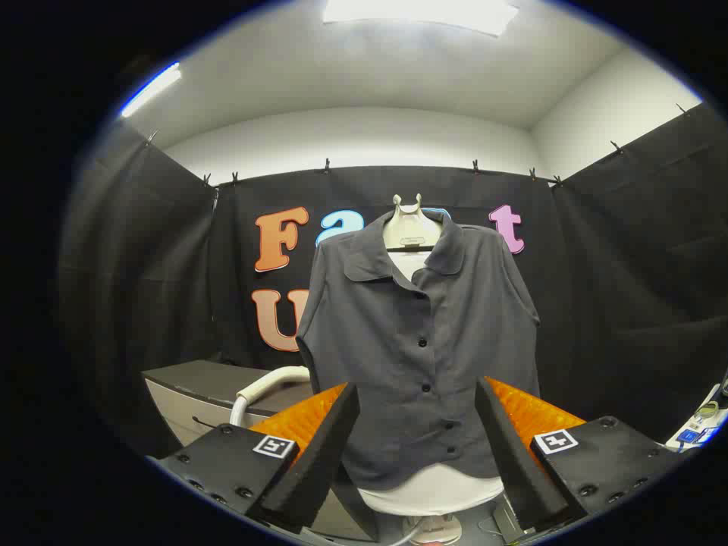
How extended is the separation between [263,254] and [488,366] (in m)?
1.246

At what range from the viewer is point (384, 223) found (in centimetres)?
56.2

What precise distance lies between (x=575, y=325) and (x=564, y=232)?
0.660 metres

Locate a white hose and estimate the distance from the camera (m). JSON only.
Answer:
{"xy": [262, 388], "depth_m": 0.540}

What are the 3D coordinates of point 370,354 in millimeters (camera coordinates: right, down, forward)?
(7, 175, 446)

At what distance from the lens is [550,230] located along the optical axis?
114.2cm

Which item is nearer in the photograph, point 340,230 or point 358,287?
point 358,287

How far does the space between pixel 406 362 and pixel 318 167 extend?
1496 mm

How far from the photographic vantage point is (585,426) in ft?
0.153

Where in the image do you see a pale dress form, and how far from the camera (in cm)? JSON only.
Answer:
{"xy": [408, 224], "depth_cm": 55.1}

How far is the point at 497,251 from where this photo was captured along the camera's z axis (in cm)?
48.6

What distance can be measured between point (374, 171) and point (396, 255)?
3.610 ft

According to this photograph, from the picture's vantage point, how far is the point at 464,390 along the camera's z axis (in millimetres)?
397

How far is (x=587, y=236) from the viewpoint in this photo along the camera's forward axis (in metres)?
0.955

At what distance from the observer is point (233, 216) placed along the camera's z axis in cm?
138.5

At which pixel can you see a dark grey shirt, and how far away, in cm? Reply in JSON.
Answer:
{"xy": [419, 341], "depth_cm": 44.1}

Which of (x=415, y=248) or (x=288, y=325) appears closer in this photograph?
(x=415, y=248)

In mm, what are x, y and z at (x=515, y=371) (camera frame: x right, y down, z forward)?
(283, 220, 378)

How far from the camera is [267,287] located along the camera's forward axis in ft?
4.191

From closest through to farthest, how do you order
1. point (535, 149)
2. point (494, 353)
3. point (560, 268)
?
point (494, 353), point (560, 268), point (535, 149)
